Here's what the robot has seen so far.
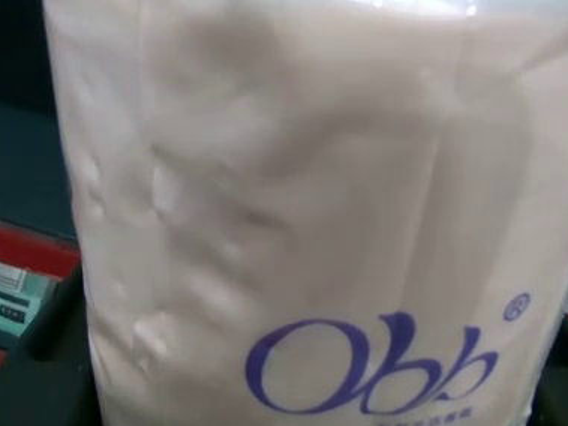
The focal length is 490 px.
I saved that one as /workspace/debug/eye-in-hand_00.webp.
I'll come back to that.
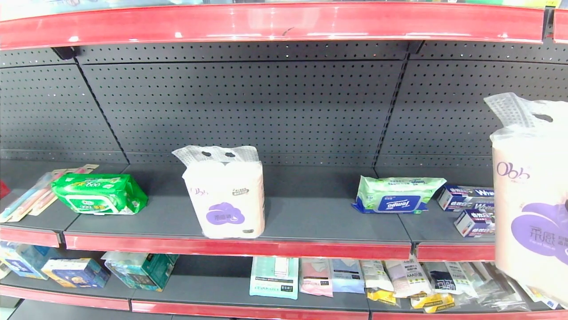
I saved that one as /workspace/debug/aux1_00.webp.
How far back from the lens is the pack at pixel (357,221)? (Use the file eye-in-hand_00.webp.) About 5.7cm.
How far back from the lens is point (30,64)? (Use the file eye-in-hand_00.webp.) About 50.5cm.
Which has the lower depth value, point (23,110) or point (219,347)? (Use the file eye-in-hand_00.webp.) Point (219,347).
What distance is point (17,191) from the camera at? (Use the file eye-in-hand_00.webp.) About 44.8cm.
